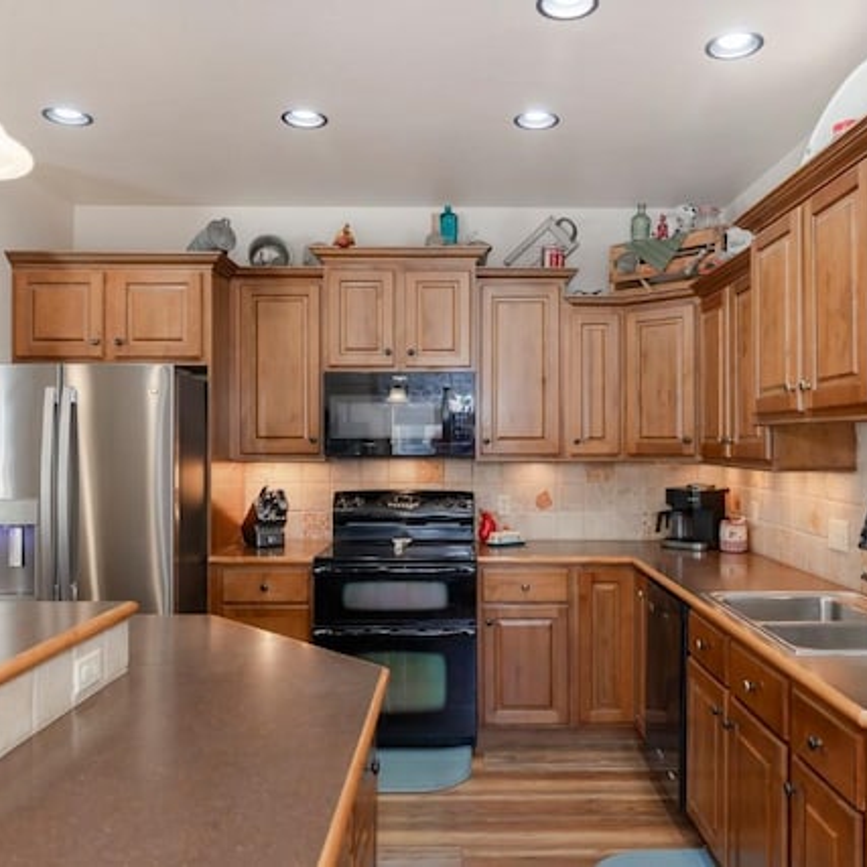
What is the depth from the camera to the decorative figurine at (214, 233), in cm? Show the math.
Edge pixels: (187, 245), (236, 245)
Actual size across the view ≈ 24.0 cm
Size in pixels = 236 - 187 = 49 px
Focal length ≈ 770 px
Distance = focal length × actual size / size in pixels = 770 × 24.0 / 49 = 377.1 cm
